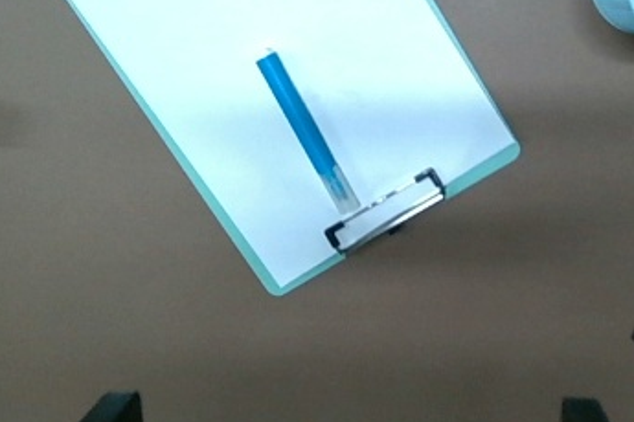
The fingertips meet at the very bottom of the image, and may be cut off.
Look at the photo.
how far forward must the claw go to be level with the blue marker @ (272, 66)
Give it in cm. Answer in JSON.

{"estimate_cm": 34.9}

sideways + vertical offset from gripper axis to the blue marker
Give it in cm. Answer in JSON. Positive means left and up.

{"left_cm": 7.9, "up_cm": 8.4}

